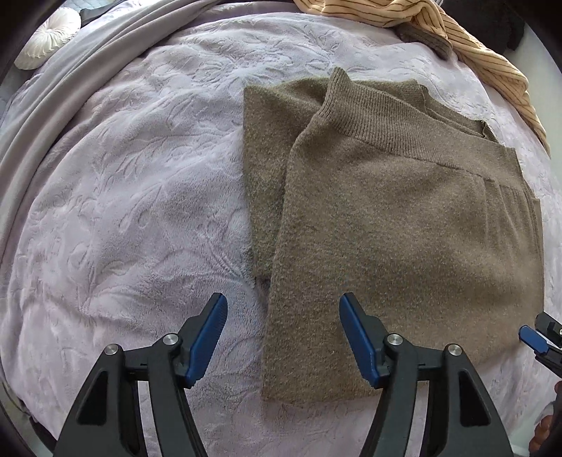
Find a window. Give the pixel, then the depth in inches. I can't find the window in this picture.
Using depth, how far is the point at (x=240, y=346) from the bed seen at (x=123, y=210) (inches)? The bed seen at (x=123, y=210) lies at a distance from the point at (x=240, y=346) of about 5.8 inches.
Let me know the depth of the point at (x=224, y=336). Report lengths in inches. The range from the camera to the point at (x=224, y=336) is 5.4 inches.
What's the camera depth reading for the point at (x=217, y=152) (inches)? The range from the camera to the point at (x=217, y=152) is 6.4 inches.
